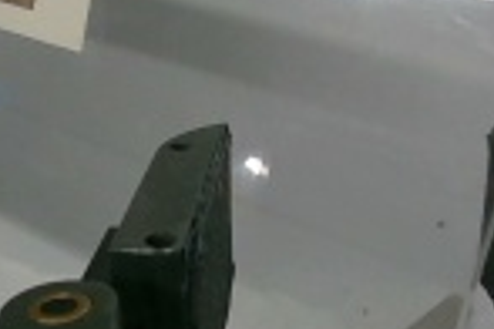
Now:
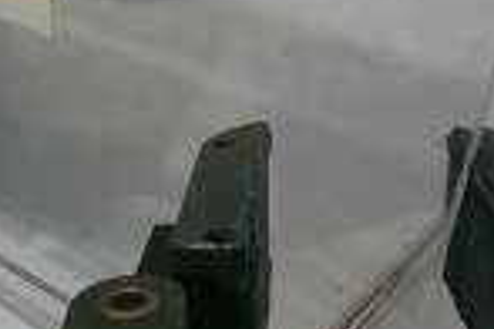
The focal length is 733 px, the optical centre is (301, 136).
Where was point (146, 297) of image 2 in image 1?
on the gripper
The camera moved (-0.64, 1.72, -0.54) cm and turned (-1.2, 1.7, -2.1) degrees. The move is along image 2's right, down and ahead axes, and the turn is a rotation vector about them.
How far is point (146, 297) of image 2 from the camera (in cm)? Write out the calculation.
In image 1: it moves with the camera, so can't triangulate
Depth ≈ 7.2 cm
